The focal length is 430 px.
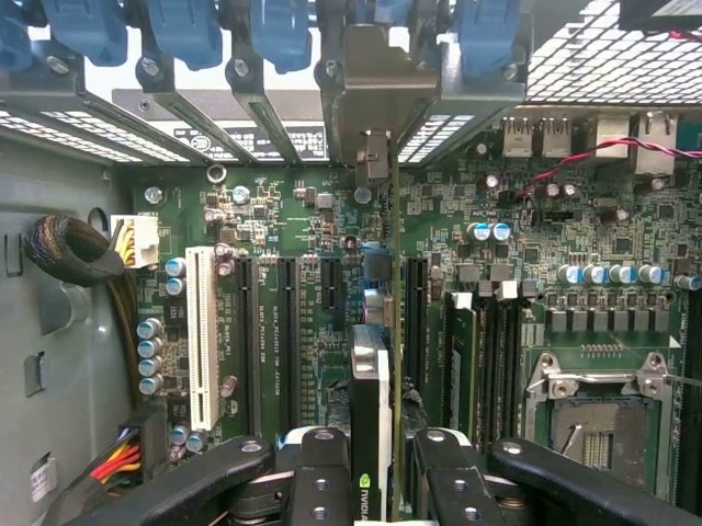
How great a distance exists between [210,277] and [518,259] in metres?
0.149

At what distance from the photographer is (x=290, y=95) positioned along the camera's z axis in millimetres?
103

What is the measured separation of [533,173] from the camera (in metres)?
0.208

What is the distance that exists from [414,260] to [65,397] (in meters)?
0.157

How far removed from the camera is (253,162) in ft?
0.660

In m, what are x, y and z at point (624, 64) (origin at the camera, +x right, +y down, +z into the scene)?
(0.084, -0.062, 0.130)

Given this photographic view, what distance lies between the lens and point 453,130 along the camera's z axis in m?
0.131

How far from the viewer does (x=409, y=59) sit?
97mm

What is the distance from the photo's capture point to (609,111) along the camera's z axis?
176 mm

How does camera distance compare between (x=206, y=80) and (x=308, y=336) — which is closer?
(x=206, y=80)

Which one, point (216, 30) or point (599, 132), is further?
point (599, 132)

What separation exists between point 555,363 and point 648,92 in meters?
0.127

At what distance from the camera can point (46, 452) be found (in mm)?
158

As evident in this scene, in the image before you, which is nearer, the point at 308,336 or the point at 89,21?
the point at 89,21

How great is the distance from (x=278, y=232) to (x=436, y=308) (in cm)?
8.6

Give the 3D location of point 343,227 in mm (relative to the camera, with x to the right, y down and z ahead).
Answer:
(-3, -20, 209)

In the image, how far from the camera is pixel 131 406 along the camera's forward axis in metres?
0.216

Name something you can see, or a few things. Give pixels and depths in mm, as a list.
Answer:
- gpu (372,382): 127 mm
- CPU socket (597,427): 218 mm
- green motherboard (295,218): 208 mm
